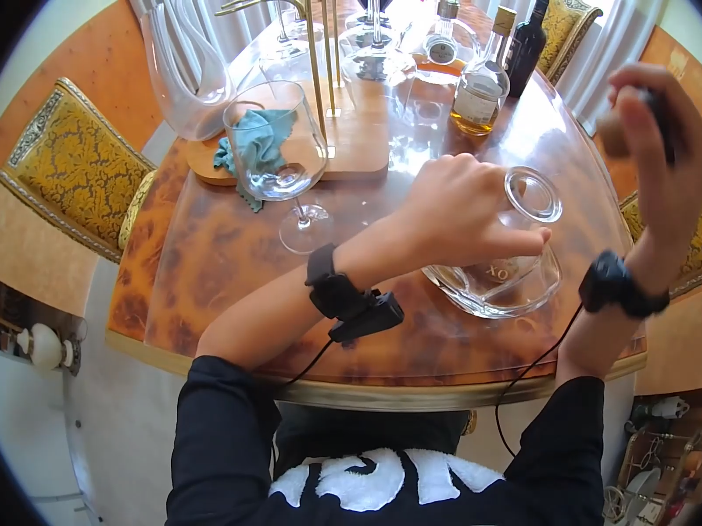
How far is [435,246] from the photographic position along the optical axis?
0.19m

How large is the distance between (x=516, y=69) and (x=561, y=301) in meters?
0.54

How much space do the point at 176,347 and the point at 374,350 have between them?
0.933 ft

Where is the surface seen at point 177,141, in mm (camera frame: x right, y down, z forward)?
(-404, -277, 481)

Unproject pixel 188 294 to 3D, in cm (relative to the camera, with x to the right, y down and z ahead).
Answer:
(-24.4, 4.7, 35.1)

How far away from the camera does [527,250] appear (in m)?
0.17

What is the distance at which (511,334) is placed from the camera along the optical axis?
30.5 centimetres

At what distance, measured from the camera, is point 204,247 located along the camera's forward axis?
0.38 m

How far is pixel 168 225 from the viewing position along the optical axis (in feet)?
1.30

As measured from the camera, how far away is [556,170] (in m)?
0.41

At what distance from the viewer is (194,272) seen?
364 millimetres

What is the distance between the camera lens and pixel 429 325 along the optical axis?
0.32m

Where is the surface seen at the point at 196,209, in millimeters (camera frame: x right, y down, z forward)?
(-268, -91, 404)

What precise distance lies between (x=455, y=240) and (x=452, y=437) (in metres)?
0.49

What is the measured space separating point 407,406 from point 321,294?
0.967 feet

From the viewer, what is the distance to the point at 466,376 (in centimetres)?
29.5
